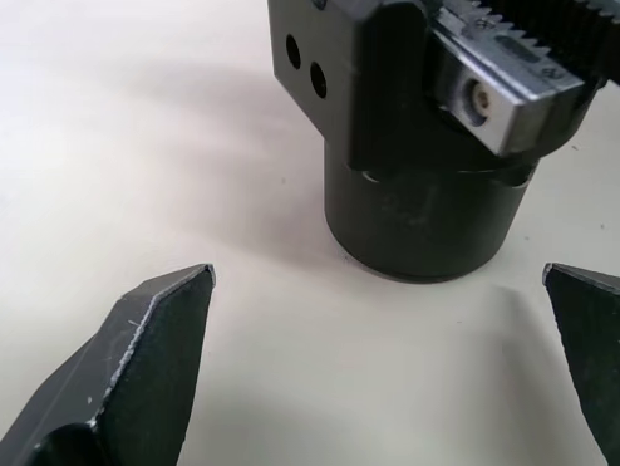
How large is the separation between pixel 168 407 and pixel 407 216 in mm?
57

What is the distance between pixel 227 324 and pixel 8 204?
0.248 feet

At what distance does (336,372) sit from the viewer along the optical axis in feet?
0.33

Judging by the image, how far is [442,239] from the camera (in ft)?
0.34

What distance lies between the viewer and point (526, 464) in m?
0.09

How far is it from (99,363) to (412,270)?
71 millimetres

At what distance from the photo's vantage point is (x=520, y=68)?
0.199 ft

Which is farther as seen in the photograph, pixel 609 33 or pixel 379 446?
pixel 379 446

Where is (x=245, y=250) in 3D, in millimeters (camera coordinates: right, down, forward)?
(-16, 4, 123)

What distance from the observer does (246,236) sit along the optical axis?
0.13m

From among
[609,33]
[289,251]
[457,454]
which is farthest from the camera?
[289,251]

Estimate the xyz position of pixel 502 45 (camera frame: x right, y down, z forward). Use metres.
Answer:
(0.025, -0.025, 0.064)

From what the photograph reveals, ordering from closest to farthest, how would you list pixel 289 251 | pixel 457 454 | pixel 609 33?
pixel 609 33 → pixel 457 454 → pixel 289 251

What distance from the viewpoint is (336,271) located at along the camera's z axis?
0.386 feet

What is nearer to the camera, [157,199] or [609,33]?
[609,33]

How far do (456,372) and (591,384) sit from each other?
0.088ft

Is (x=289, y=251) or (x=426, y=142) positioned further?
(x=289, y=251)

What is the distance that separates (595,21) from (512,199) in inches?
1.65

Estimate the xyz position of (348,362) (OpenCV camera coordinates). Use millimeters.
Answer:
(8, 27, 101)

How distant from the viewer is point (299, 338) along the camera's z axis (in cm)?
10.5

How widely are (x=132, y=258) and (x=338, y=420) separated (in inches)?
2.52

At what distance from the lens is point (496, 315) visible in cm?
10.8

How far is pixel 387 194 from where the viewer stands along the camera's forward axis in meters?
0.10
